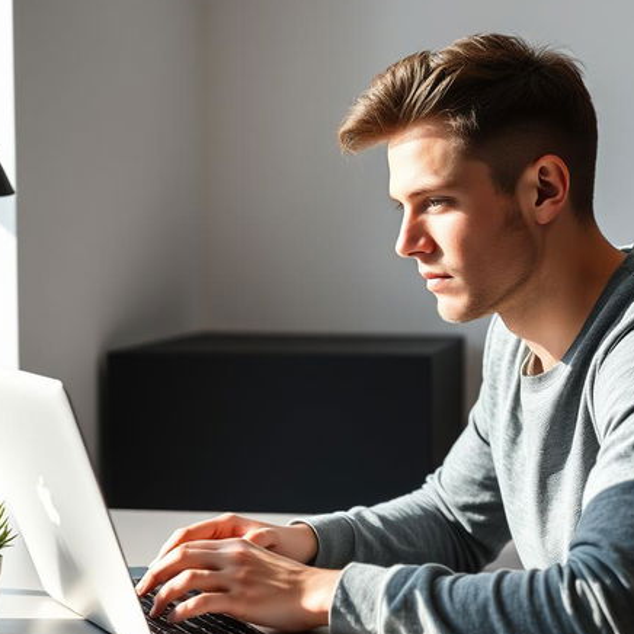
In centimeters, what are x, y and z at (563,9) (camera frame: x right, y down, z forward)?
(52, -65, 293)

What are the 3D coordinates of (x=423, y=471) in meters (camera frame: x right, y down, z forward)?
(0.19, 0.28, 2.48)

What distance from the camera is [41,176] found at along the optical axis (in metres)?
2.27

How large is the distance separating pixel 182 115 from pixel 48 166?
27.9 inches

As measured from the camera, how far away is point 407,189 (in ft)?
4.42

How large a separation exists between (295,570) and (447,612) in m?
0.17

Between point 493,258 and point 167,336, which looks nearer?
point 493,258

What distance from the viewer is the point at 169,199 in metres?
2.88

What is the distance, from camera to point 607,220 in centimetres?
294

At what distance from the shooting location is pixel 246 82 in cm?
308

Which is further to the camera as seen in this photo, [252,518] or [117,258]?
[117,258]

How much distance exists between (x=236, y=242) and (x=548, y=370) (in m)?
1.82

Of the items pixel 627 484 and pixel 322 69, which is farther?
pixel 322 69

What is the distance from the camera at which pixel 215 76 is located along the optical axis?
122 inches

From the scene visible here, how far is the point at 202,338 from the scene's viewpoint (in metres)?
2.95

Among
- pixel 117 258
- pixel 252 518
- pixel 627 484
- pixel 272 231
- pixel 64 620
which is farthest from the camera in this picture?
pixel 272 231

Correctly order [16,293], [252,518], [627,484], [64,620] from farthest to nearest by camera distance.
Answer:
[16,293], [252,518], [64,620], [627,484]

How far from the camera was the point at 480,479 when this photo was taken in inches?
60.2

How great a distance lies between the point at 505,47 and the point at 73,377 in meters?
1.26

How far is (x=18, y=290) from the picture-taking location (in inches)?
85.8

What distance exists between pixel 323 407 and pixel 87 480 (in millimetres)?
1398

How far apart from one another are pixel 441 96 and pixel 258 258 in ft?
5.89

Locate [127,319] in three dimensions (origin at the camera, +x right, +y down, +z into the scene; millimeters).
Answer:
(-366, 4, 2651)
